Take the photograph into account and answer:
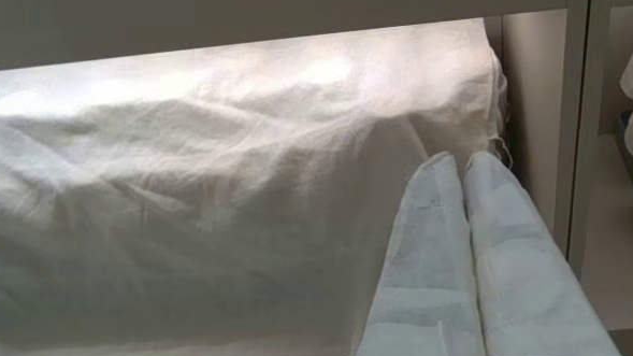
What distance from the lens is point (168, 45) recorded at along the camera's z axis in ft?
1.73

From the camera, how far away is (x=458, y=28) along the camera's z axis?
808mm

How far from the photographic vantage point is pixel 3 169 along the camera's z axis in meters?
0.82

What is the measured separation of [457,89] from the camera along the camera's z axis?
729 mm

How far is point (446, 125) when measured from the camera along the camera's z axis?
2.340 feet

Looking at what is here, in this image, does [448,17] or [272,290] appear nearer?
[448,17]

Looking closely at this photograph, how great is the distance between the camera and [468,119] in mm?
718

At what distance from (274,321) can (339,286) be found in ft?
0.28

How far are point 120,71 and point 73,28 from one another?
341 millimetres

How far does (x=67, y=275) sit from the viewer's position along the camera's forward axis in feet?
2.72

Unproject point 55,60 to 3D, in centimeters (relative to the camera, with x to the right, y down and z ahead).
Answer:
(-18.8, -8.5, 54.5)

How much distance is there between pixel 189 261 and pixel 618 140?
22.76 inches

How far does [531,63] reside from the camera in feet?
2.12

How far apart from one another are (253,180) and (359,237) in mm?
127

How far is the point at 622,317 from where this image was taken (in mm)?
732

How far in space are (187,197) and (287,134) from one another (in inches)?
4.96

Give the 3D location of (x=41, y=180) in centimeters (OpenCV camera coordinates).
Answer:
(-29.7, 0.4, 81.1)

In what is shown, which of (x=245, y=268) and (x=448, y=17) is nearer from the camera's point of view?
(x=448, y=17)

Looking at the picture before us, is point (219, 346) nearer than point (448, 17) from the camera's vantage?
No

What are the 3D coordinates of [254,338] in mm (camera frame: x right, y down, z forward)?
(-67, 180, 793)

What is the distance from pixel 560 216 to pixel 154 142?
1.459 feet
